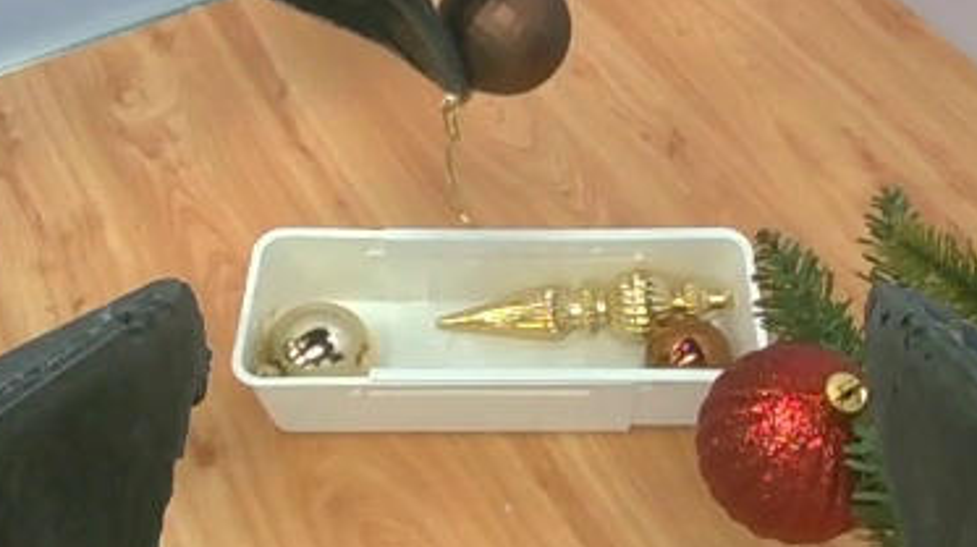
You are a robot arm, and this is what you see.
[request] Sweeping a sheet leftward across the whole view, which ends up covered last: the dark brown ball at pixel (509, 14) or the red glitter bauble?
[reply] The dark brown ball
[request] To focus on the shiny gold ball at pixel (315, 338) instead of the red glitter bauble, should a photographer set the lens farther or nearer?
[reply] Farther
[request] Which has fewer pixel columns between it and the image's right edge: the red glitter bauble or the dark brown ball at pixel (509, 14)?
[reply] The red glitter bauble
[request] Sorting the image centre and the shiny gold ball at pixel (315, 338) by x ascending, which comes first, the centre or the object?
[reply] The object
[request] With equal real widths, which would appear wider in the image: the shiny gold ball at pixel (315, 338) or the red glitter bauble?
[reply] The red glitter bauble
